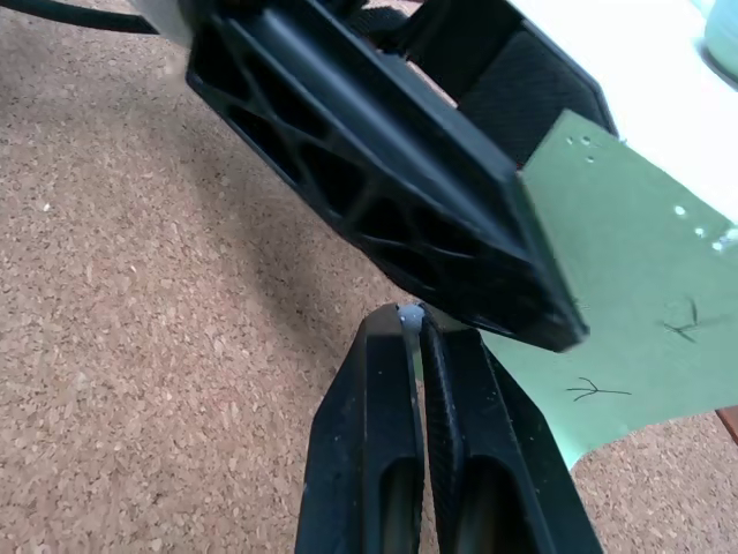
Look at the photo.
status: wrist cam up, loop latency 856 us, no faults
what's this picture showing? A close-up from a gripper camera of black gripper fingers and a black ribbed plastic part, with a green sheet bearing small dark marks beside them.
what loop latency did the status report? The reported loop latency is 856 us.
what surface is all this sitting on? A speckled brown, cork-like surface.
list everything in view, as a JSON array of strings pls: ["black gripper fingers", "black ribbed plastic part", "green sheet with small dark marks", "white surface", "pale green object at the top right corner", "black cable", "speckled brown surface"]
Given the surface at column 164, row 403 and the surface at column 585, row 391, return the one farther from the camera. surface at column 164, row 403
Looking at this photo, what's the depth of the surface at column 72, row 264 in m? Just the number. 0.138
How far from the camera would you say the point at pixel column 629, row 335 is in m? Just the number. 0.077
